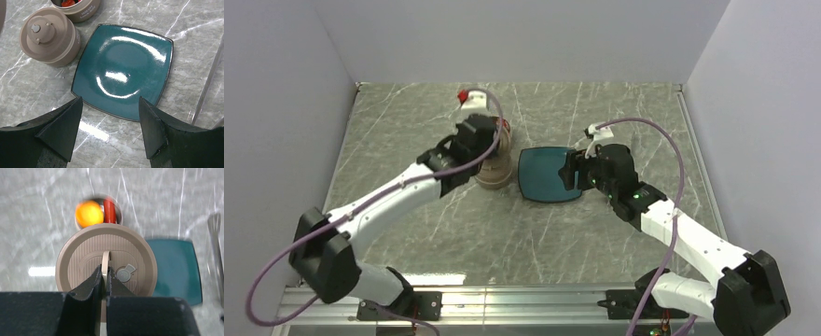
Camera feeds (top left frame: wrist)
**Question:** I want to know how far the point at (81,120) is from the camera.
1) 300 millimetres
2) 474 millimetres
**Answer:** 1

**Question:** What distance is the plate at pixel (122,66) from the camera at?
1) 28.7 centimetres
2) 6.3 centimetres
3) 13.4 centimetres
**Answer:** 1

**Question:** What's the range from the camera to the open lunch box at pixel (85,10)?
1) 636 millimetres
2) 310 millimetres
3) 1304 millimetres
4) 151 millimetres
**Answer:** 2

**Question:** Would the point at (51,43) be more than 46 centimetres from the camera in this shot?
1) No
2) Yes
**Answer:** 1

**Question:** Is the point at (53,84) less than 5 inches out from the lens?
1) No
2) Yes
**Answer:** 1

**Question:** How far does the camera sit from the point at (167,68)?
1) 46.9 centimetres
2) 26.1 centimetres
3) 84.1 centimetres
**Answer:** 2

